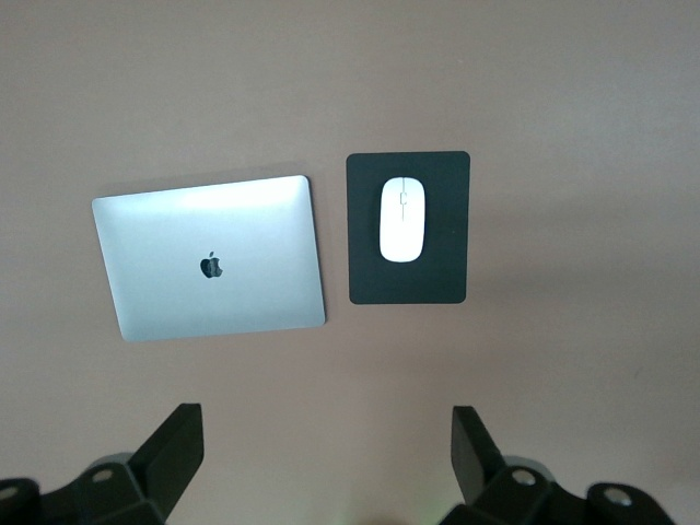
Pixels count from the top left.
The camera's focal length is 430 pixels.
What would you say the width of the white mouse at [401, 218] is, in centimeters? 5.8
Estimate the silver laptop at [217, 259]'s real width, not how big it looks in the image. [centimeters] 21.0
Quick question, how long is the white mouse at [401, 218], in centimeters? 11.1
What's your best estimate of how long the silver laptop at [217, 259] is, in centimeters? 30.3
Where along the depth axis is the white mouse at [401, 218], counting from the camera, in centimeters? 55.4
